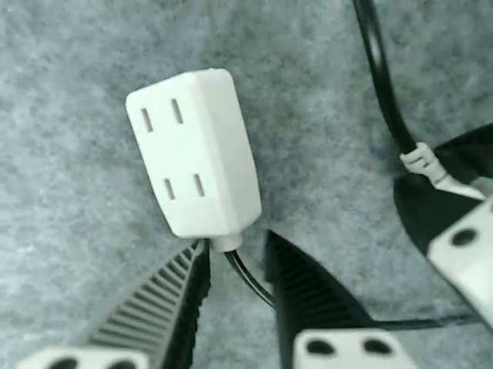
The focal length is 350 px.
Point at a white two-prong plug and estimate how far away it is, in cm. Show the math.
Pixel: (186, 117)
Opposite edges: (173, 77), (231, 250)
Size in the image = √((231 - 173)² + (250 - 77)²) = 182 px
Real size ≈ 5.6 cm
Distance = focal length · real size / size in the image = 350 · 5.6 / 182 = 10.8 cm
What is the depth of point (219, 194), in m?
0.101
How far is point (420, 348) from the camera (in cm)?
14.6
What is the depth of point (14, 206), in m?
0.125
